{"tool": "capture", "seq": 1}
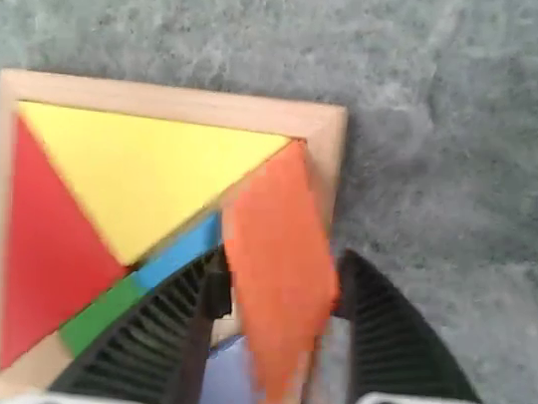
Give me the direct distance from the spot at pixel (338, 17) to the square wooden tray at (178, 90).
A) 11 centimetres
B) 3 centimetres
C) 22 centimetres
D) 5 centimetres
D
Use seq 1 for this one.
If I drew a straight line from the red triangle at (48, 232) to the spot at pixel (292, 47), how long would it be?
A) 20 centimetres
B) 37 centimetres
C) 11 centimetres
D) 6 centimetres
C
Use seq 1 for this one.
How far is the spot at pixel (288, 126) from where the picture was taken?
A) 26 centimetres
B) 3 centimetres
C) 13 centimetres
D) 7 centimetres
C
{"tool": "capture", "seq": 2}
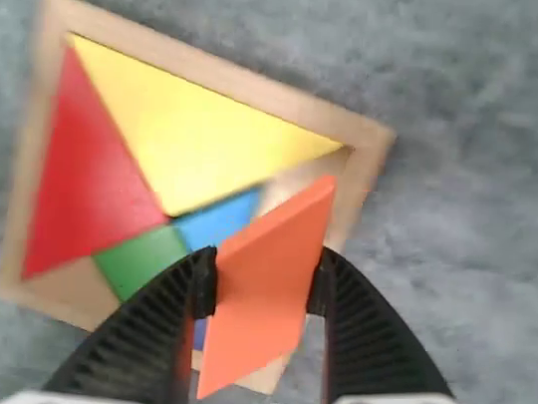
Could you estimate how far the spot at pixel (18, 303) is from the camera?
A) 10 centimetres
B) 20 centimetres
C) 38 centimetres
B
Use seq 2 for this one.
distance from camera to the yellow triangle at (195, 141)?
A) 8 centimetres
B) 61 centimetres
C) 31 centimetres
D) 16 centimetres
D
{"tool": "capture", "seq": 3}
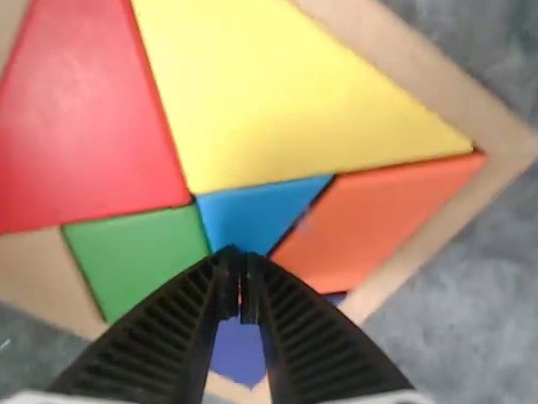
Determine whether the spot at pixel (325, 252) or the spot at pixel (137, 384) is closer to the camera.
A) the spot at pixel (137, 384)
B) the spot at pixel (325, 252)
A
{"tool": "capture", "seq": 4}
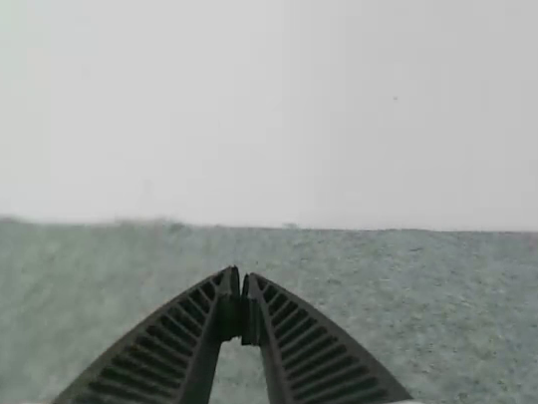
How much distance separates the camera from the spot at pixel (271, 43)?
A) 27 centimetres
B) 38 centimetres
B
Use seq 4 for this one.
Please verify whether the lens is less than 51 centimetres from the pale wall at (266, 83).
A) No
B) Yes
B
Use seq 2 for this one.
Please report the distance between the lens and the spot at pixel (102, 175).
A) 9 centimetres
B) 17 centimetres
B
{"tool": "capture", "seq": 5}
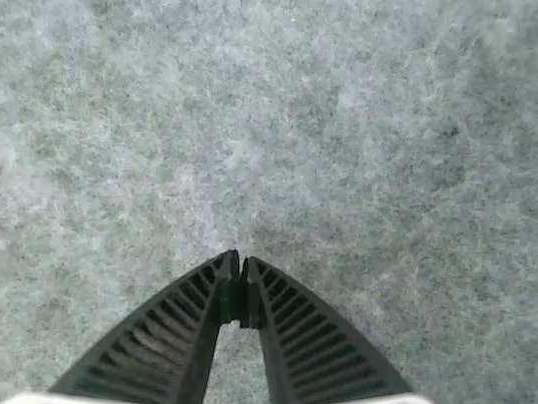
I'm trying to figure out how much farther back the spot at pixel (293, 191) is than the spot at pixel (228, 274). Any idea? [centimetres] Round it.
2 centimetres.
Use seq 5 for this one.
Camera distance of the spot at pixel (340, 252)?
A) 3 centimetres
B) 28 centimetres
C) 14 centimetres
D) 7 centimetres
C
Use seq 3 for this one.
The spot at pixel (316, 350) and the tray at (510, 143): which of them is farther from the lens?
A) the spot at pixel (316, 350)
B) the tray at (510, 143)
B
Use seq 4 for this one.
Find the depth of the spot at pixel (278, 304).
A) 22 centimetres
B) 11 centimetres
B
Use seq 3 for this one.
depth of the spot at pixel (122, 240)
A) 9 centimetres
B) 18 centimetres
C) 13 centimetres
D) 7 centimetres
C
